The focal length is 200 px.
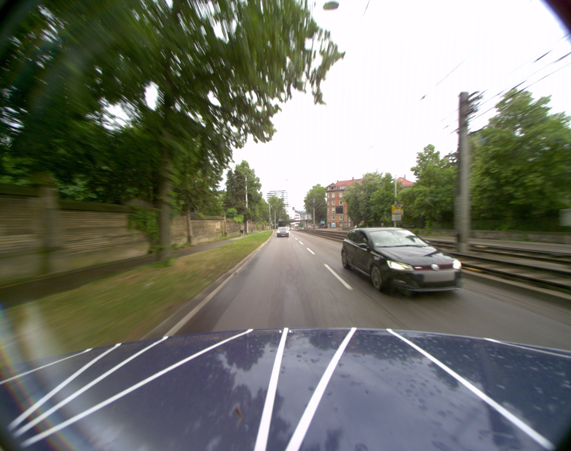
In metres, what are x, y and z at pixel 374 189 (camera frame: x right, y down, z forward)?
(18.78, -8.10, 42.76)

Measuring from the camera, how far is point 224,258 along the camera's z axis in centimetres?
937

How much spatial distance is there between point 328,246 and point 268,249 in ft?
15.7

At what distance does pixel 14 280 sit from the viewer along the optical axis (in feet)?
17.9

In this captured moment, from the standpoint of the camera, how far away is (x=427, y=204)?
87.6ft

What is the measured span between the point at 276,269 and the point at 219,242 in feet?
45.8

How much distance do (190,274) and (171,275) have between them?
0.55 meters

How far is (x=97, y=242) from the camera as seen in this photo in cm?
790

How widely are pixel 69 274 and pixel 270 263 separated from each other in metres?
6.86

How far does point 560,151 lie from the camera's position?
15.0 metres

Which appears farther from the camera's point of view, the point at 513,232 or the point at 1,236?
the point at 513,232

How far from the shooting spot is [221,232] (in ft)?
73.6

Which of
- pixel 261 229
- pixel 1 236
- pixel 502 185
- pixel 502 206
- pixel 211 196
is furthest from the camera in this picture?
pixel 261 229

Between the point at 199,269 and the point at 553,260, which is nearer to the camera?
the point at 199,269

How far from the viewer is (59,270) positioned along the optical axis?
6284 mm

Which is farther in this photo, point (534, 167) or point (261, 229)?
point (261, 229)

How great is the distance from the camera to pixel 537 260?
839 centimetres

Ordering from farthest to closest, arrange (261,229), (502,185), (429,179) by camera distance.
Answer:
(261,229)
(429,179)
(502,185)

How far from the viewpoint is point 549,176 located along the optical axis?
1660 cm

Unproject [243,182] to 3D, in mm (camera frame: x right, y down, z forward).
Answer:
(-7464, -7791, 34411)

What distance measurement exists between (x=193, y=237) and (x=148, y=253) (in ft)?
15.4

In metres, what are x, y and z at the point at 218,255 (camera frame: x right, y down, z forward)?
(-3.54, 1.44, 10.42)

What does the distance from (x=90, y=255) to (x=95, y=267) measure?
52 cm
